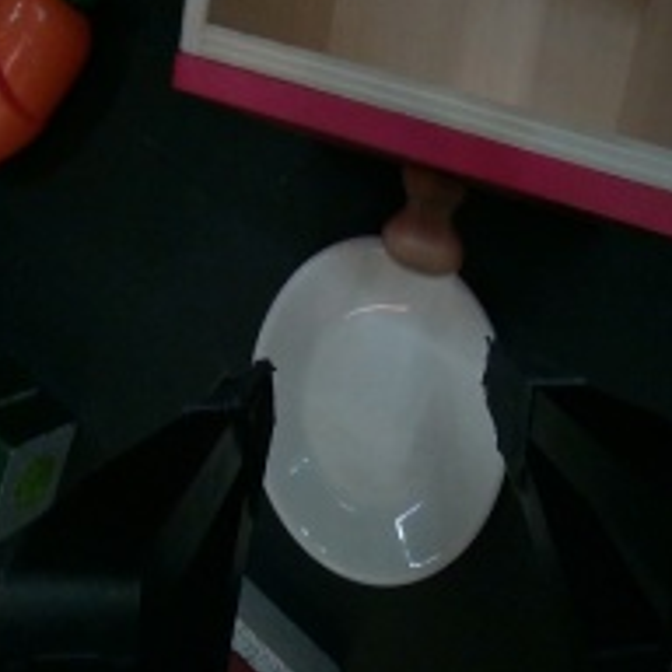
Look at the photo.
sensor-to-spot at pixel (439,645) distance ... 212 millimetres.
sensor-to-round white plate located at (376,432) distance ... 208 millimetres.
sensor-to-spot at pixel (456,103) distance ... 105 millimetres.
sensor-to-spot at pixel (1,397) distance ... 242 millimetres.
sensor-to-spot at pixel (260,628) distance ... 219 millimetres.
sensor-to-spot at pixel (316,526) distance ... 214 millimetres.
